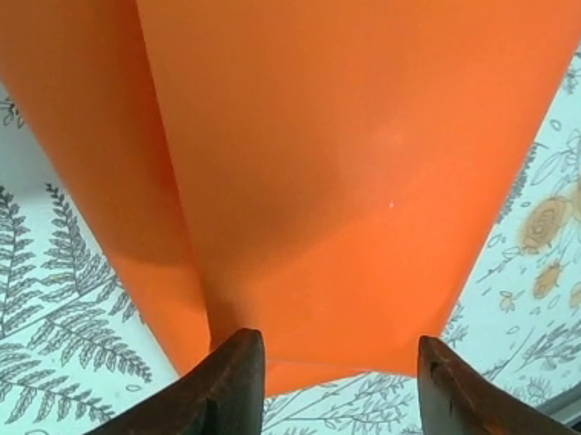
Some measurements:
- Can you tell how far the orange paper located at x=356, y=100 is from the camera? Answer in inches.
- ~6.4 in
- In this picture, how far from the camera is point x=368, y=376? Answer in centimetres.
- ~26.4 cm
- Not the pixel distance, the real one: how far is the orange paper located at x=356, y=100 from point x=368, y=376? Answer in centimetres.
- ~14.5 cm
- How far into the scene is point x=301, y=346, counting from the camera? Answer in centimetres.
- ~19.5 cm
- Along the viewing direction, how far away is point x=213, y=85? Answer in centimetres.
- ~14.7 cm
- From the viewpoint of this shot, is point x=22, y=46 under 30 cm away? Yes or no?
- Yes
